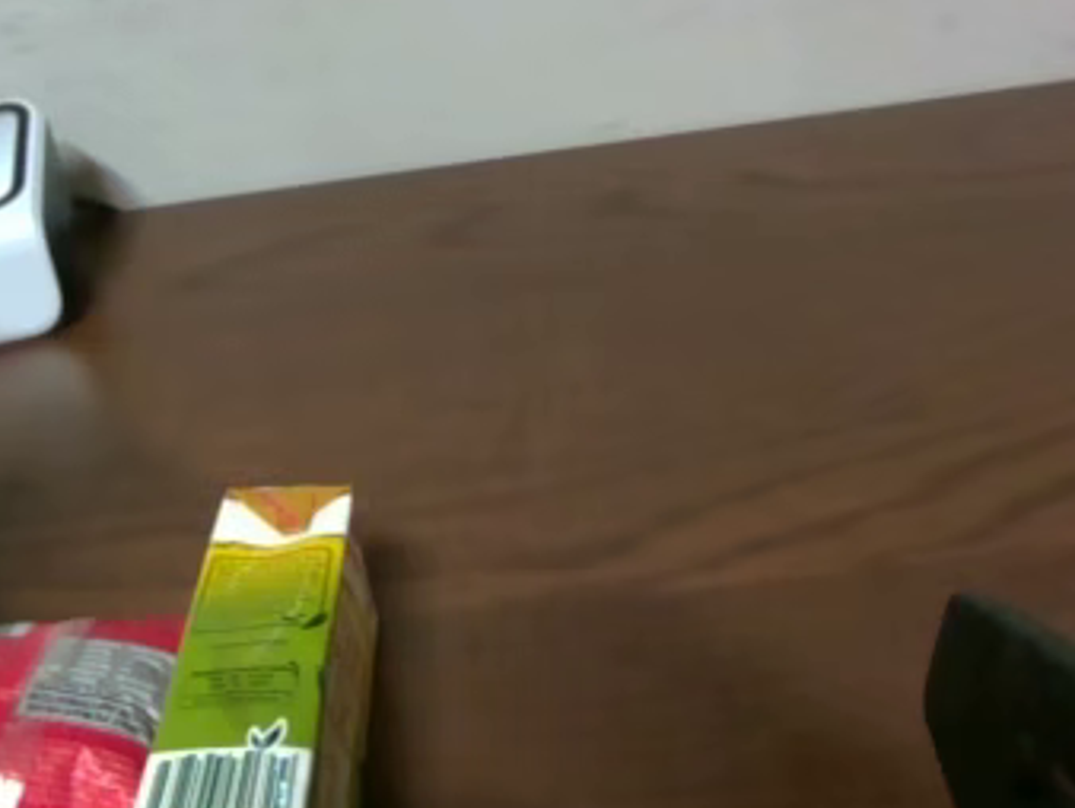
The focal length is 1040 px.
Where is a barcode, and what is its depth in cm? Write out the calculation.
Position in the image: (214, 790)
Endpoints: (144, 790), (303, 790)
Span in the image = 303 - 144 = 159 px
Physical span ≈ 3.4 cm
Depth = focal length · physical span / span in the image = 1040 · 3.4 / 159 = 22.2 cm
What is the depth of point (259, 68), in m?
0.59
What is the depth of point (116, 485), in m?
0.40
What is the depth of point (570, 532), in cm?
34.3
